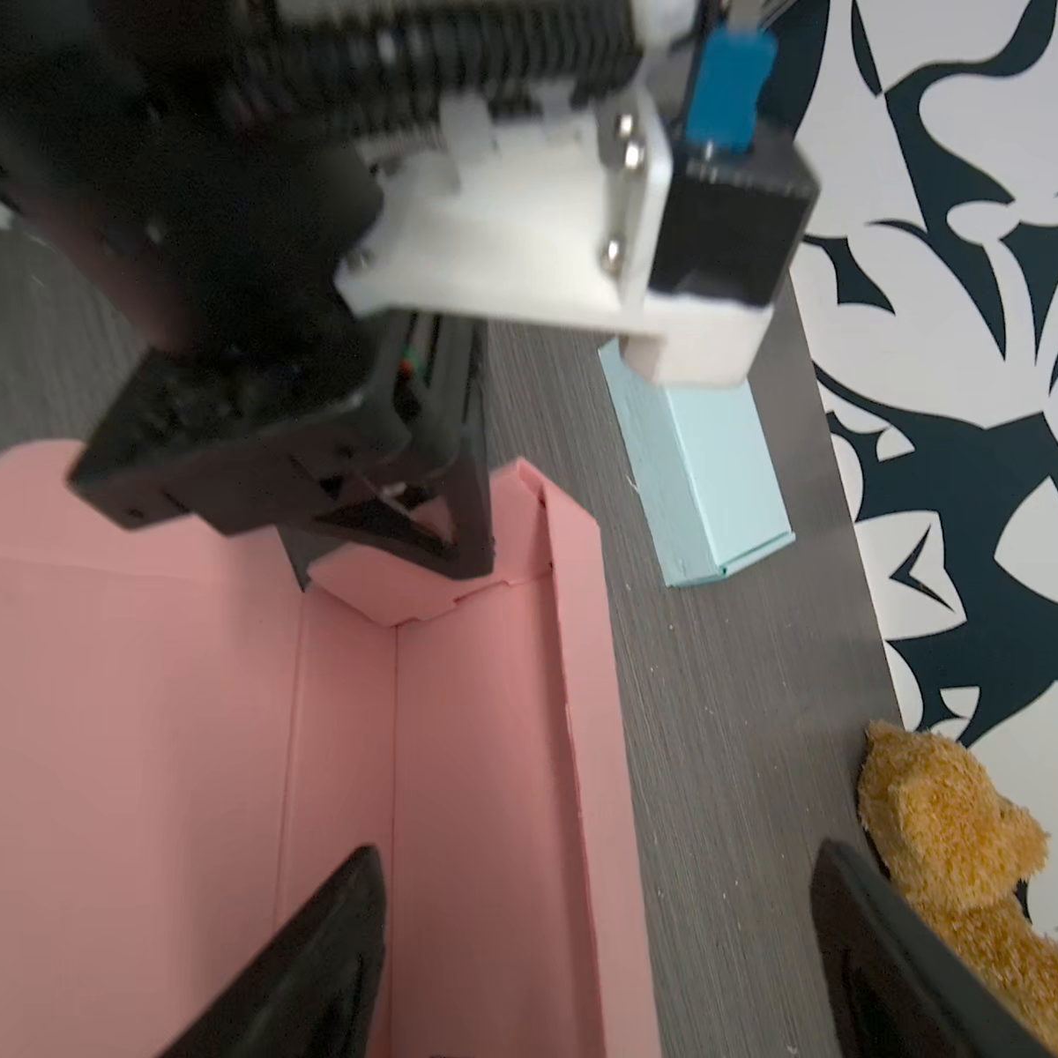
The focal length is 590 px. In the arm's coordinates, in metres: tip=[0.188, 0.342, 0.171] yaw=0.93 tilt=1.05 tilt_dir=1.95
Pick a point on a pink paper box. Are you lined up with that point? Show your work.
Pink paper box: pixel (111, 736)
Where the gripper would land if it went straight down: (289, 825)
Error right in the image ≈ -0.054 m
Error up in the image ≈ 0.024 m
Image right, in the arm's axes = (cos(yaw), sin(yaw)) = (cos(0.93), sin(0.93)) = (0.598, 0.802)
Image up, in the arm's axes = (-sin(yaw), cos(yaw)) = (-0.802, 0.598)
Move = error right × image right + error up × image up = -0.054 × (0.598, 0.802) + 0.024 × (-0.802, 0.598) = (-0.052, -0.029) m
Goal = tip + move = (0.188, 0.342) + (-0.052, -0.029) = (0.136, 0.313) m
Distance to move = √((-0.052)² + (-0.029)²) = 0.060 m
Lined up (within 0.02 m)? 0.060 ≥ 0.02, so no
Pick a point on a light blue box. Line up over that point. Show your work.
Light blue box: pixel (699, 457)
Where the gripper would land if it went straight down: (289, 825)
Error right in the image ≈ 0.190 m
Error up in the image ≈ 0.184 m
Image right, in the arm's axes = (cos(yaw), sin(yaw)) = (cos(0.93), sin(0.93)) = (0.598, 0.802)
Image up, in the arm's axes = (-sin(yaw), cos(yaw)) = (-0.802, 0.598)
Move = error right × image right + error up × image up = 0.190 × (0.598, 0.802) + 0.184 × (-0.802, 0.598) = (-0.034, 0.262) m
Goal = tip + move = (0.188, 0.342) + (-0.034, 0.262) = (0.154, 0.604) m
Distance to move = √((-0.034)² + 0.262²) = 0.264 m
Lined up to begin with (within 0.02 m)? 0.264 ≥ 0.02, so no
